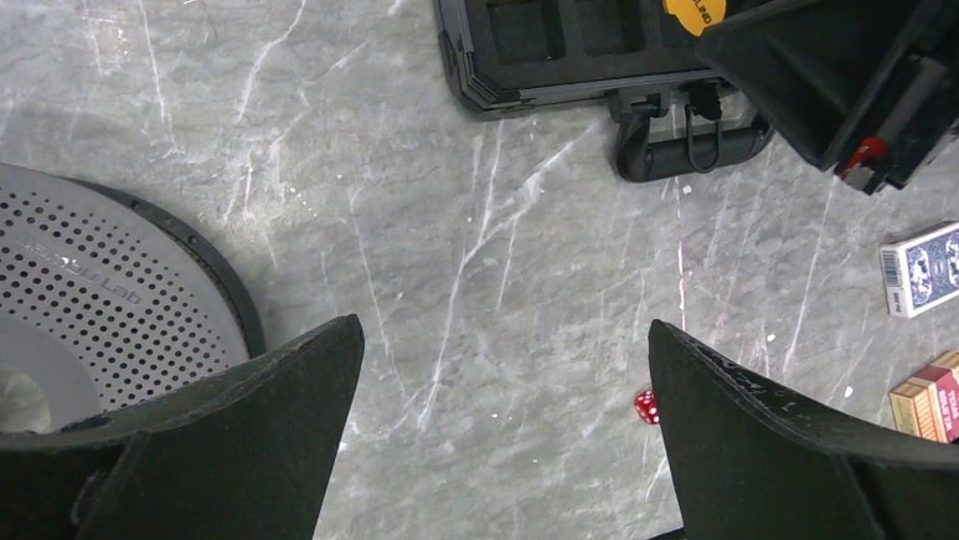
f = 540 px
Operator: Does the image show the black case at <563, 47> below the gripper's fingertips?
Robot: no
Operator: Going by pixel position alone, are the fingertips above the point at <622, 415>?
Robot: yes
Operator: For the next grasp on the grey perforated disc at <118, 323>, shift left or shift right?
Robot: left
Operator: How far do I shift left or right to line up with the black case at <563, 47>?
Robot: 2.6 centimeters right
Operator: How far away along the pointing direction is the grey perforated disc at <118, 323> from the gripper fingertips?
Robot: 3.4 centimeters
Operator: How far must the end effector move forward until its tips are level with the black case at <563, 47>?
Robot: 19.9 centimeters
